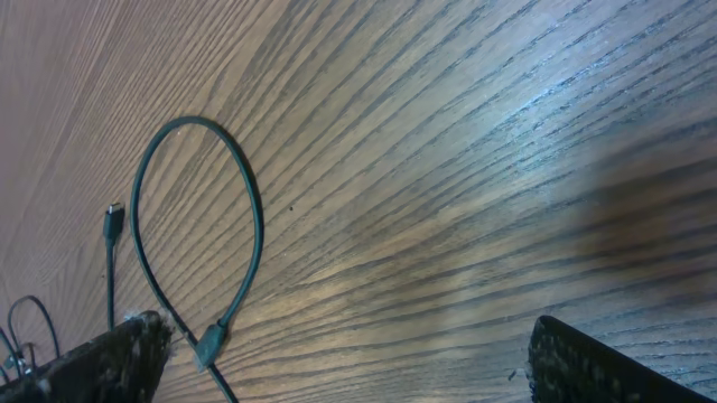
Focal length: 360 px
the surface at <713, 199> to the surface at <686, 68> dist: 4 centimeters
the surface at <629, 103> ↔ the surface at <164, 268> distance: 28 centimeters
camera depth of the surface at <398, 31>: 14 centimeters
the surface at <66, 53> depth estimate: 29 centimeters
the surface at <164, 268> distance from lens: 26 centimeters
